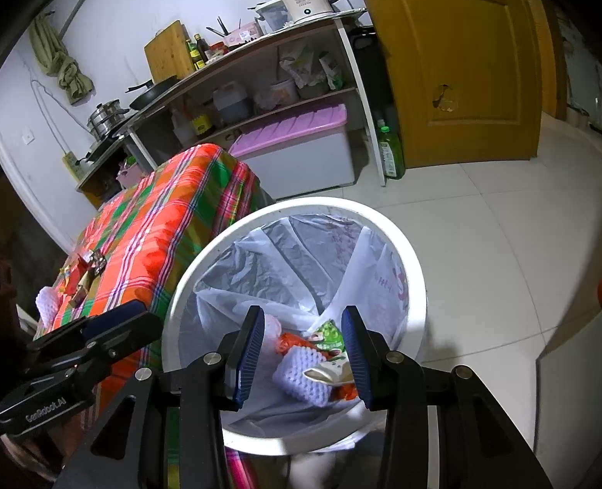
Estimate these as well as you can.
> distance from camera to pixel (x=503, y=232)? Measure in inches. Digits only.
24.0
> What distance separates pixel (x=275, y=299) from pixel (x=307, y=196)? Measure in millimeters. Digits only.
818
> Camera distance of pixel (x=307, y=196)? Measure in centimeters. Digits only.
109.5
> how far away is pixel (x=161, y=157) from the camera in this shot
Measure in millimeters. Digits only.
1037
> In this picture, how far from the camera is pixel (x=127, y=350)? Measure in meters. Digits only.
0.098
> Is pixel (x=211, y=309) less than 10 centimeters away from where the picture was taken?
Nope
